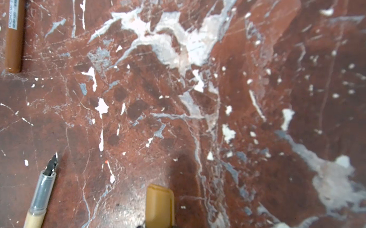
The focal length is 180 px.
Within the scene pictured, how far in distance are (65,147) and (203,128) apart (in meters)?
0.101

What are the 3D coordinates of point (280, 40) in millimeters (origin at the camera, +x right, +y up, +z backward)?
(48, 34, -104)

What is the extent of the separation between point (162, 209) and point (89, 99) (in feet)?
0.281

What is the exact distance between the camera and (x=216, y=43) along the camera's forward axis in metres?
0.109

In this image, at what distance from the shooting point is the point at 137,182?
0.361ft

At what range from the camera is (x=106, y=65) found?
0.120 metres

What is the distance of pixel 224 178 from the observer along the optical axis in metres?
0.102

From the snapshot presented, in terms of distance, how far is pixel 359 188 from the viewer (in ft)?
0.304

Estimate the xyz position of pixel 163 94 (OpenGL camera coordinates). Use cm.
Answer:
(-1.3, 1.1, -11.2)

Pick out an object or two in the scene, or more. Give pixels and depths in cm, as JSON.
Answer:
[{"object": "gold-tan pen cap", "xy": [159, 208], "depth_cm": 8.3}]

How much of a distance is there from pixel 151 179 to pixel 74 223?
7.0 cm

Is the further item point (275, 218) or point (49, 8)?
point (49, 8)

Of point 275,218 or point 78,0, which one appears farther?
point 78,0

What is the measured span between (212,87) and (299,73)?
0.135 ft

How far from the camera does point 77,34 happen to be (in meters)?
0.127

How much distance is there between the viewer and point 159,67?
0.373 ft

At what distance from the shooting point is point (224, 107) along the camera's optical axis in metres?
0.105
